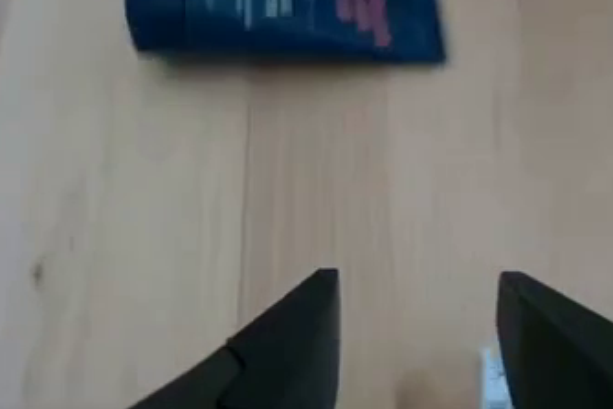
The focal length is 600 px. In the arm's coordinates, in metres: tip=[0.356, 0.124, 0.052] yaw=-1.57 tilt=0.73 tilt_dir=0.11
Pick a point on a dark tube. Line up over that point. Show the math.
Dark tube: at (285, 11)
Spot straight below the gripper: (427, 345)
Gap right in the image: about -0.043 m
Gap up in the image: about 0.102 m
Image right, in the arm's axes = (cos(yaw), sin(yaw)) = (cos(-1.57), sin(-1.57)) = (0.001, -1.000)
Image up, in the arm's axes = (-sin(yaw), cos(yaw)) = (1.000, 0.001)
Move = gap right * image right + gap up * image up = -0.043 * (0.001, -1.000) + 0.102 * (1.000, 0.001) = (0.102, 0.043) m
New position = tip + move = (0.356, 0.124) + (0.102, 0.043) = (0.458, 0.167) m
Length of the move = sqrt(0.102^2 + 0.043^2) = 0.111 m
Lined up to begin with (within 0.02 m)? 0.111 >= 0.02, so no
